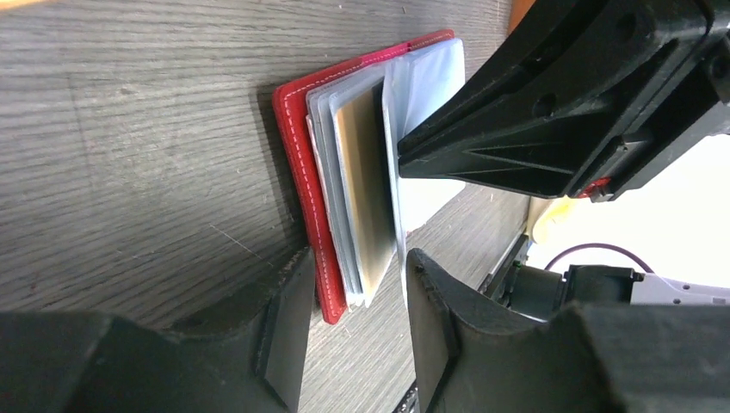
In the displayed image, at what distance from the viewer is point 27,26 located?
0.238ft

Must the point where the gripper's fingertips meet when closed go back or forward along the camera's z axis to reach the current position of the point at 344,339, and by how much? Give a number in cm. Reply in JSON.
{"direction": "forward", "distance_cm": 4.2}

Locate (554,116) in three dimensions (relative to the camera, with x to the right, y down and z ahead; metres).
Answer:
(0.067, -0.033, 0.130)

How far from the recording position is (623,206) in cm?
66.2

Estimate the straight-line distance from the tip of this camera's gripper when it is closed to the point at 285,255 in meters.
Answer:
0.029

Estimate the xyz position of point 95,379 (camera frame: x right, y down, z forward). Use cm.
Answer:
(-2.4, 1.5, 3.2)

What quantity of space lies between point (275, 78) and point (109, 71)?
0.167 feet

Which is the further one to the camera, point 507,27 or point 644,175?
point 507,27

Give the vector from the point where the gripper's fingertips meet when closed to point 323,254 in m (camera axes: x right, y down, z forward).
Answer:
(-0.014, 0.000, 0.000)

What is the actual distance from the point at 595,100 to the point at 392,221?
0.330 feet

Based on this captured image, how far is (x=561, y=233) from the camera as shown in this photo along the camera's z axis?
538 mm

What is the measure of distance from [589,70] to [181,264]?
0.451 feet

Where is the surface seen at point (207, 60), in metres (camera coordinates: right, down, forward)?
(-0.045, -0.042, 0.104)

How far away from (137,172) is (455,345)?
0.086 m

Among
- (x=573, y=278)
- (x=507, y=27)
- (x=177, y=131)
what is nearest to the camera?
(x=177, y=131)

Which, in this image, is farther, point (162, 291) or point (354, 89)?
point (354, 89)

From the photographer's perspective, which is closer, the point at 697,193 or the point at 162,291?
the point at 162,291

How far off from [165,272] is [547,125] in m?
0.148

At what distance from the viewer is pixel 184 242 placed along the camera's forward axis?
10.8 cm

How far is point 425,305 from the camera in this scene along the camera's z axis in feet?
0.300

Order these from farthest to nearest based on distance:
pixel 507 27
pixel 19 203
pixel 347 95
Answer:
pixel 507 27
pixel 347 95
pixel 19 203

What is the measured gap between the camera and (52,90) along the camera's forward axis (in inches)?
3.04

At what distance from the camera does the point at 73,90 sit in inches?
3.16

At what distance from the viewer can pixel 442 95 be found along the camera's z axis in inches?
8.43

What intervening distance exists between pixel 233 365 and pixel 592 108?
13.4 cm

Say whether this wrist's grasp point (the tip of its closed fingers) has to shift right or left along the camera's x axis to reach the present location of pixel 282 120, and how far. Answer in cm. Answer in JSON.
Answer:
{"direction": "left", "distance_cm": 2.5}

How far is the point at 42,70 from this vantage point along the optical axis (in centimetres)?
7.6
